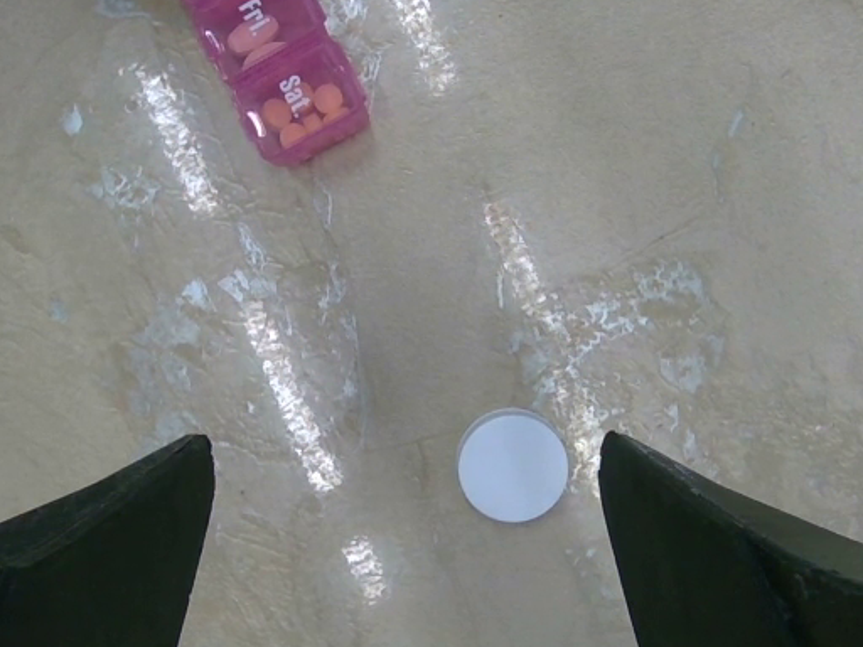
**Question:** Is the small white round disc further left than the gripper is?
[A] No
[B] Yes
**Answer:** [A]

**Question:** The gripper needs to line up with the pink pill-organiser strip; what side-to-side move does that take?
[A] right 0.049m
[B] left 0.049m
**Answer:** [B]

**Question:** Would a 0.059m advance of the TCP along its approach vector fall short of the pink pill-organiser strip?
[A] No
[B] Yes
**Answer:** [B]

